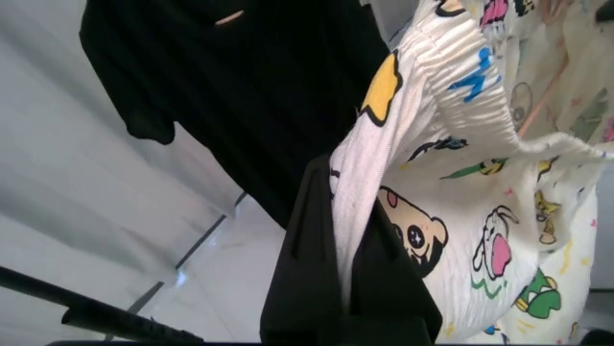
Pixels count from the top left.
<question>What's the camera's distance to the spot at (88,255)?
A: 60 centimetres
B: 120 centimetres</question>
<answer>B</answer>
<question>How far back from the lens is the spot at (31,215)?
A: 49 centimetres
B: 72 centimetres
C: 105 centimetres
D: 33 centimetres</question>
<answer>C</answer>
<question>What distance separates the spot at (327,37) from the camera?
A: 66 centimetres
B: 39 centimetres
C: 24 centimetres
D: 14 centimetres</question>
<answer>B</answer>
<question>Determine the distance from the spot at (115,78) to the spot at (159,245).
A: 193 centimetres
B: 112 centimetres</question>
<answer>B</answer>
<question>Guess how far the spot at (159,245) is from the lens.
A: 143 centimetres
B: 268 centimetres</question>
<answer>A</answer>
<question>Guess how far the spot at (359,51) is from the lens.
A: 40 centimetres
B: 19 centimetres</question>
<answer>A</answer>
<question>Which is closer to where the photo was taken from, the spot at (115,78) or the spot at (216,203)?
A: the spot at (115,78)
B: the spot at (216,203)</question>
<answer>A</answer>
